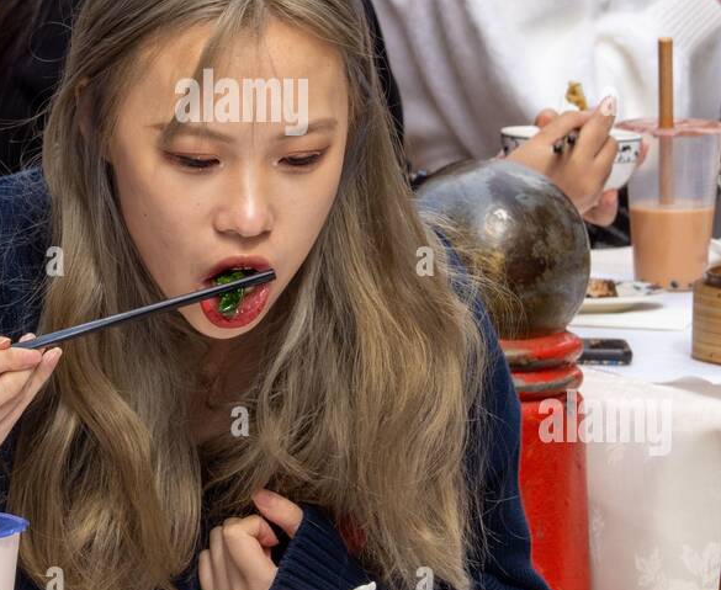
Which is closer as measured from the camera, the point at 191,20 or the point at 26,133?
the point at 191,20

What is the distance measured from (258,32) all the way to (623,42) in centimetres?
192

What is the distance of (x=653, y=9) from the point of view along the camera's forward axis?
3.54 metres

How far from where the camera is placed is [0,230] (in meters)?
1.80

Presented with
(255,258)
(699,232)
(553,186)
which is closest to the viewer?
(255,258)

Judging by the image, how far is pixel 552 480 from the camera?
2.33 metres

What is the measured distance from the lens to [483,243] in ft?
7.64

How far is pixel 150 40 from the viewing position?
5.65ft

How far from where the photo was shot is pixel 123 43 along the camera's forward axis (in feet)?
5.70

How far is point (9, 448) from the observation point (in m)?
1.73

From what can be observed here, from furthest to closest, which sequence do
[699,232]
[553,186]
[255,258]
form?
[699,232]
[553,186]
[255,258]

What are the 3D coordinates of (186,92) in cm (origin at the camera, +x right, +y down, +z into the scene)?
(-14, -16, 169)

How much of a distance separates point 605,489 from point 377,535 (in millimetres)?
785

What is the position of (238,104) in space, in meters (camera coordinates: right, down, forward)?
(-0.09, -0.15, 1.68)

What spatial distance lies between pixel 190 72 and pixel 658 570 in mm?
1036

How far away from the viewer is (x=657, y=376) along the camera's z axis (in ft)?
8.27

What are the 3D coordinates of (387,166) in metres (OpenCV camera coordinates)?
(0.02, -0.11, 1.86)

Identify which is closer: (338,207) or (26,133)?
(338,207)

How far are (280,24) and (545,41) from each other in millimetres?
1867

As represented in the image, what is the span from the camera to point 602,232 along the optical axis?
3368mm

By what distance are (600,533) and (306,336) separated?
32.5 inches

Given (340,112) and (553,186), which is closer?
(340,112)

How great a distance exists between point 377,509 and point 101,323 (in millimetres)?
376
